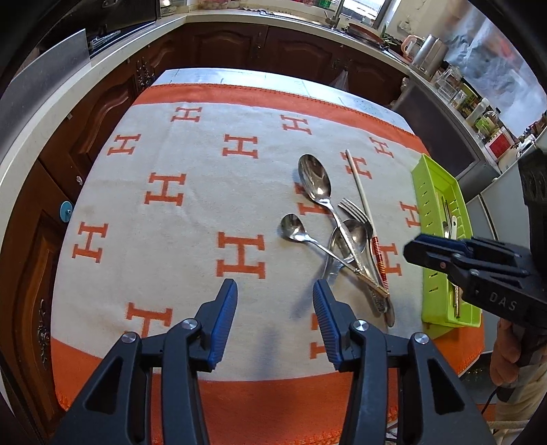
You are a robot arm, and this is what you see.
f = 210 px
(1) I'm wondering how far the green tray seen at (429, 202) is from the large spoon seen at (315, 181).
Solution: 198 mm
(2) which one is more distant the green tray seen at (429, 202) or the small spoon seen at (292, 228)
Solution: The green tray
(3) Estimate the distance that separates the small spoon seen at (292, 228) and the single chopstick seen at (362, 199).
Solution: 117 mm
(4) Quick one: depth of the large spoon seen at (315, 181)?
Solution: 237 mm
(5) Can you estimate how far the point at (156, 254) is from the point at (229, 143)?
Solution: 169 mm
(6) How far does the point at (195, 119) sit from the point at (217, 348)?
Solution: 303 mm
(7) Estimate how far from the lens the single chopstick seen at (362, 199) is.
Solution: 260 mm
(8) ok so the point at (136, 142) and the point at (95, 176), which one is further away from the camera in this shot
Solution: The point at (136, 142)
